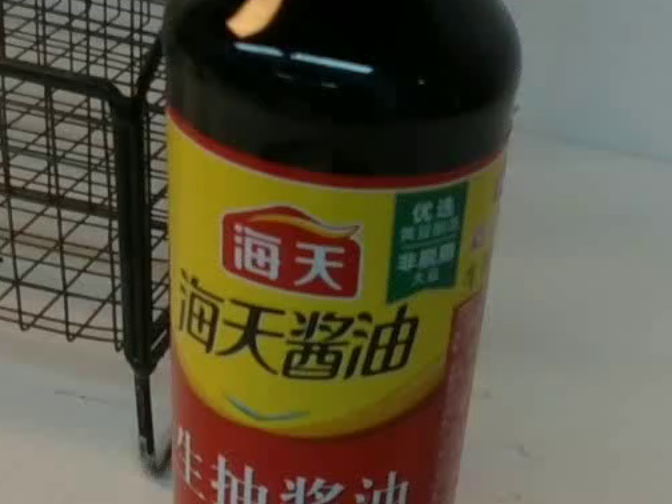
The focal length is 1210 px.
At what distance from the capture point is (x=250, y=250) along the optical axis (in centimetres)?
21.1

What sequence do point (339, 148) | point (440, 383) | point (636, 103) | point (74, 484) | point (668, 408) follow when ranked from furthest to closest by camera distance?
point (636, 103) > point (668, 408) > point (74, 484) > point (440, 383) > point (339, 148)

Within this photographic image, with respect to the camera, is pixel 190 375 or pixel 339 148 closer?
pixel 339 148

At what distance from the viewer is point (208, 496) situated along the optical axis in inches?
10.27

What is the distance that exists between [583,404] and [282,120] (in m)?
0.246

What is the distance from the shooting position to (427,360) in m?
0.233

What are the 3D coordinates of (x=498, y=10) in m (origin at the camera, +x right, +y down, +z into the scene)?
(0.028, -0.042, 0.213)

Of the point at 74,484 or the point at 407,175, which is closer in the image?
the point at 407,175

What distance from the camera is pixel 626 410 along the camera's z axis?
1.345ft

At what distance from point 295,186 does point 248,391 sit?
0.051m

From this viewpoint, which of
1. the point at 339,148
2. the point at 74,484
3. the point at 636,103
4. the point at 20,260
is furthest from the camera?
the point at 636,103

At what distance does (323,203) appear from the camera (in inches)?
7.97

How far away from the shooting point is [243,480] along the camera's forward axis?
9.93 inches

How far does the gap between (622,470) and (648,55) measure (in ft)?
0.769

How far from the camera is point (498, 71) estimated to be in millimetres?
207

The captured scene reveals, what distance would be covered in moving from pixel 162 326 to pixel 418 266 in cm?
15.7

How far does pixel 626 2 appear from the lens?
53.6 centimetres

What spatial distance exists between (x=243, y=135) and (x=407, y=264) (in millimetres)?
37

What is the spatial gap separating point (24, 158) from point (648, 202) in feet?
0.865

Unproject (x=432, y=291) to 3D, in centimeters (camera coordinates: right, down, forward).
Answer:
(1.7, 0.7, 22.2)

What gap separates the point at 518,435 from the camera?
395mm

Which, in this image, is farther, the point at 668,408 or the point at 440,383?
the point at 668,408

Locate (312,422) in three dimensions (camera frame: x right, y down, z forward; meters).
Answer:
(-0.005, 0.033, 0.237)
